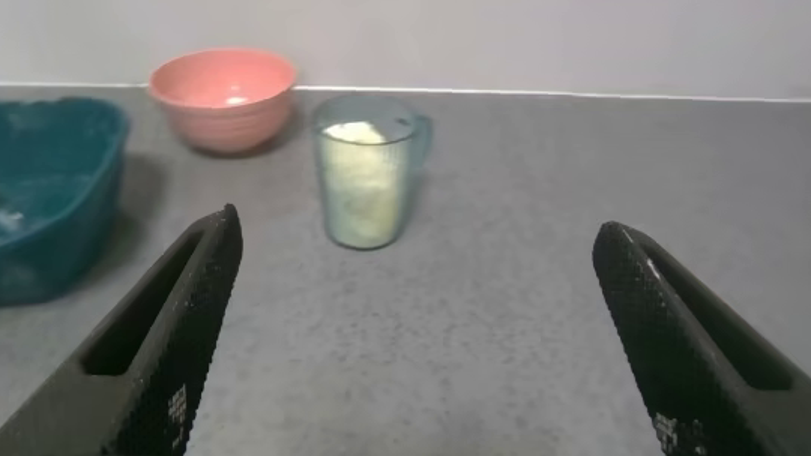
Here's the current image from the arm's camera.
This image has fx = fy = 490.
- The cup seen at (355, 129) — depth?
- 41.6 centimeters
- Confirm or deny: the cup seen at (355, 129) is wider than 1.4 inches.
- yes
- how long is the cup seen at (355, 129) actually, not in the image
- 12.9 centimeters
